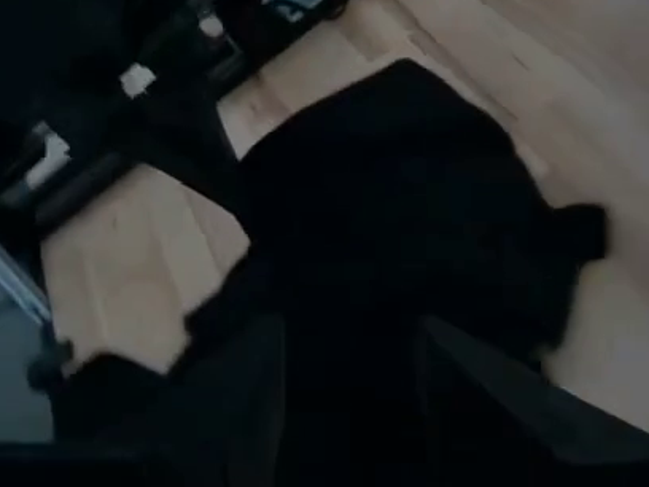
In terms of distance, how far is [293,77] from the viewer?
1.783 feet

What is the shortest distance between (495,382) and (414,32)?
486 mm

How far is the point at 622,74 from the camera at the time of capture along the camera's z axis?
39.7 centimetres

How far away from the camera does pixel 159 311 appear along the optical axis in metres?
0.485

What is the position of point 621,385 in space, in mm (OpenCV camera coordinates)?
(177, 85, 315)

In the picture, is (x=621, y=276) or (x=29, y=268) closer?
(x=621, y=276)

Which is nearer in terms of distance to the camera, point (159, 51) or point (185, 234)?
point (159, 51)

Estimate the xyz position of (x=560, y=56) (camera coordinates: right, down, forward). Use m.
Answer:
(0.191, -0.152, 0.425)

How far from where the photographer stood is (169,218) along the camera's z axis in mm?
531

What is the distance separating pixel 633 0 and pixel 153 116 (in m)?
0.408

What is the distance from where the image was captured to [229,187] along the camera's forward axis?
226mm

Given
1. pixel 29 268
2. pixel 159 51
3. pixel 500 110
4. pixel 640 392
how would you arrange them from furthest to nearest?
1. pixel 29 268
2. pixel 500 110
3. pixel 640 392
4. pixel 159 51

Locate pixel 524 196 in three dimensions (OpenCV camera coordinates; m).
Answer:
(0.142, -0.034, 0.375)

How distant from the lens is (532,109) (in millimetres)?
416

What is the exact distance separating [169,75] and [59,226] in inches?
18.98

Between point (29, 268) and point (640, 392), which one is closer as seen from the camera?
point (640, 392)

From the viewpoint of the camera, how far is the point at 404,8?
1.707 ft

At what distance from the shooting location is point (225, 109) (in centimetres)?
56.9

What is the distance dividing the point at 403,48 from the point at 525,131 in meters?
0.156

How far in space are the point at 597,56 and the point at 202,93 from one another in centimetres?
34.6

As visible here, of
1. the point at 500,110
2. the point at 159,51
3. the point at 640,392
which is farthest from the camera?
the point at 500,110

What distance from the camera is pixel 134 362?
46.9 centimetres

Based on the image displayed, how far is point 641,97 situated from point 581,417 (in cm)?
39.7
